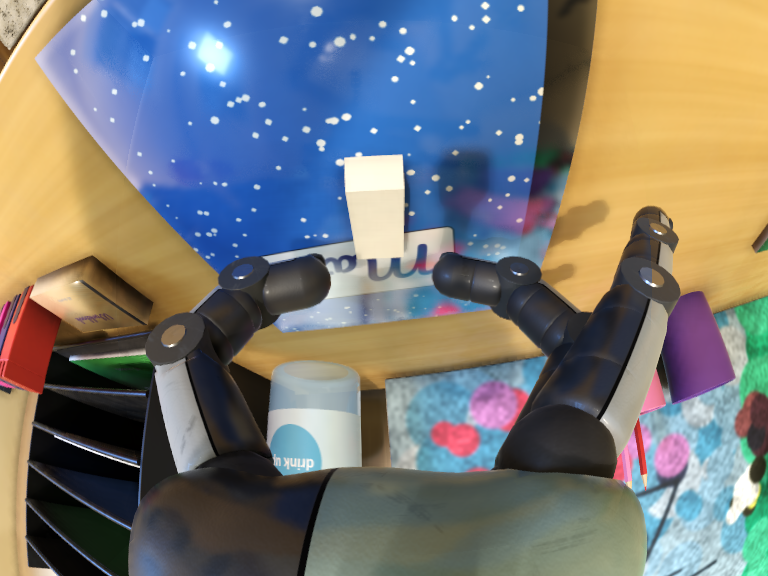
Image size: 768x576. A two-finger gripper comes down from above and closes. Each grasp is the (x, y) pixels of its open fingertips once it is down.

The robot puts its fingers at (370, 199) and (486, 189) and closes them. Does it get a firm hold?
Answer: No

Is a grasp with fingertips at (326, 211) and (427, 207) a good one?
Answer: Yes

